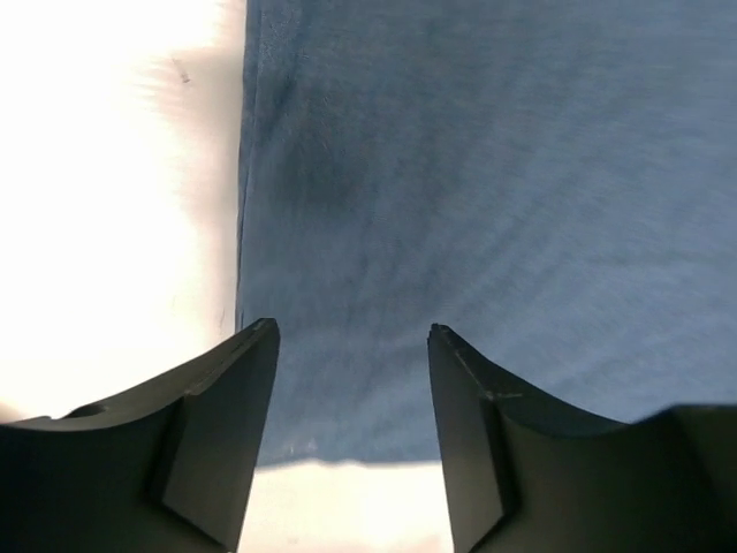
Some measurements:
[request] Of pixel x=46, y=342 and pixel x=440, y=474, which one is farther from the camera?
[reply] pixel x=440, y=474
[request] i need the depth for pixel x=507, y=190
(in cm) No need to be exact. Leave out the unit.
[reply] 17
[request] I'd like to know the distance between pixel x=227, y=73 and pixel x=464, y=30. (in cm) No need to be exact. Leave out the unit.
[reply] 7
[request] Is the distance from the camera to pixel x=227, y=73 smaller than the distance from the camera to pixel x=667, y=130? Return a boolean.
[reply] True
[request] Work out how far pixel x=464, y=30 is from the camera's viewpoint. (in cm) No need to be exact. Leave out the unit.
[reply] 14
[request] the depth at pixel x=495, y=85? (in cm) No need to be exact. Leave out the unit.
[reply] 15
